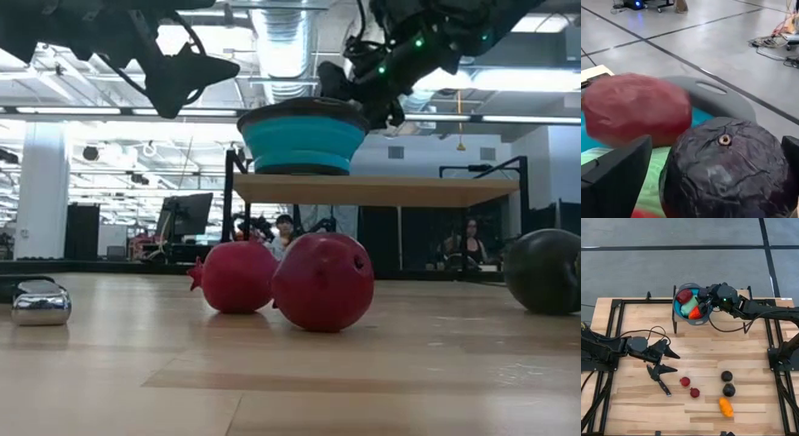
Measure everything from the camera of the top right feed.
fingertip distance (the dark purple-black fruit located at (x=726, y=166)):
0.034 m
